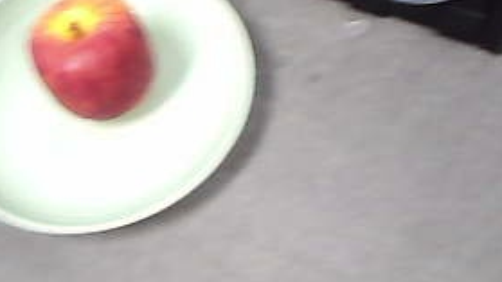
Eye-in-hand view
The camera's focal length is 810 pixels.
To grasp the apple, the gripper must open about 6.6 centimetres.
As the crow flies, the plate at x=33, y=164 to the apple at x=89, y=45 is 8.9 centimetres.
